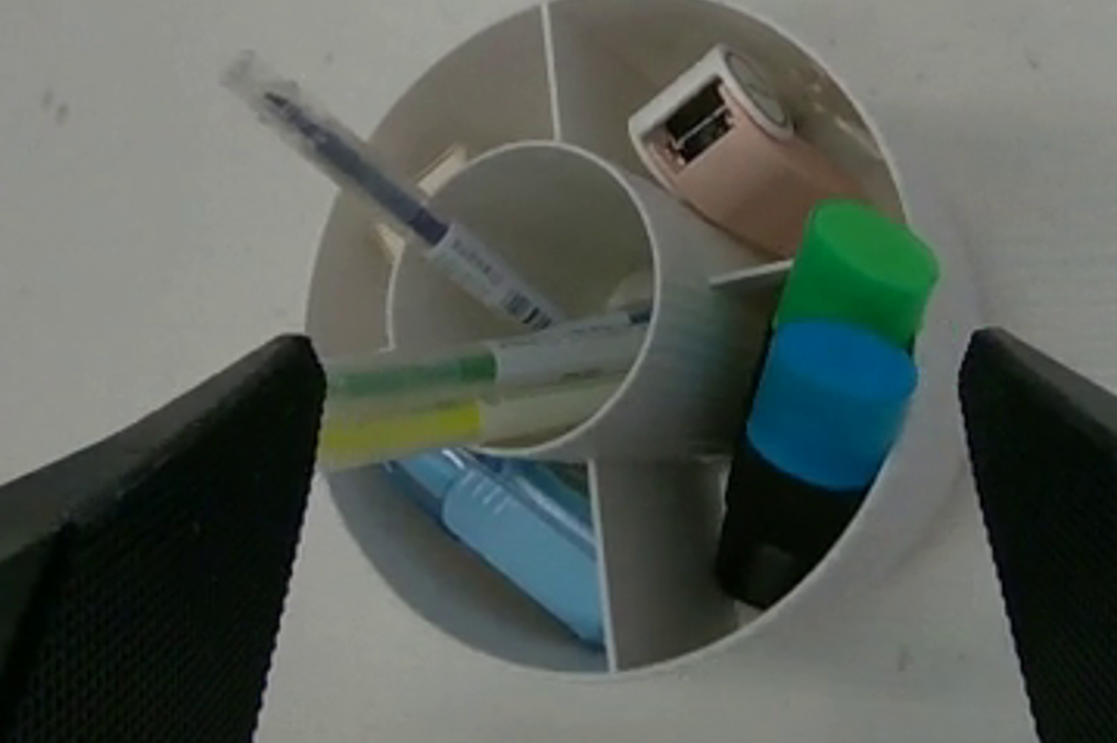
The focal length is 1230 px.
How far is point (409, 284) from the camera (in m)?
0.256
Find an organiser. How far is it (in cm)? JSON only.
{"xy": [555, 82], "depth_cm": 27.4}
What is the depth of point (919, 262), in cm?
23.0
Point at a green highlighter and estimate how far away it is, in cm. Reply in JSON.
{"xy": [866, 275], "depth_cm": 22.4}
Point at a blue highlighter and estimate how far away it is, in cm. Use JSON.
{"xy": [832, 399], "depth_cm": 22.1}
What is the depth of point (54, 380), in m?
0.454
